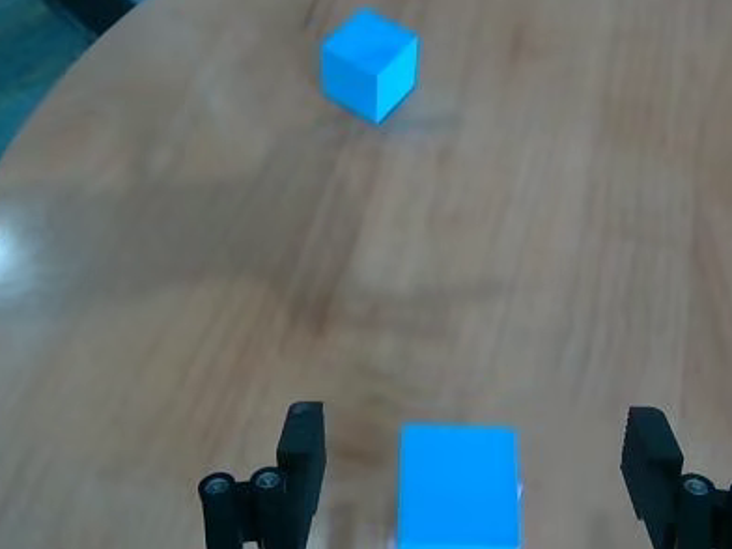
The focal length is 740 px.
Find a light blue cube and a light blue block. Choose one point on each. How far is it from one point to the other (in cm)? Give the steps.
Light blue cube: pixel (372, 55), depth ≈ 30.8 cm
Light blue block: pixel (458, 471), depth ≈ 21.7 cm
Offset across the image ≈ 14.7 cm
Depth offset = 30.8 − 21.7 = 9.1 cm
Straight-line distance = √(offset across the image² + depth offset²) = √(14.7² + 9.1²) = 17.3 cm
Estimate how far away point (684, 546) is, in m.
0.131
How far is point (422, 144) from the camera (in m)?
0.322
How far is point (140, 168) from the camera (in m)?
0.306
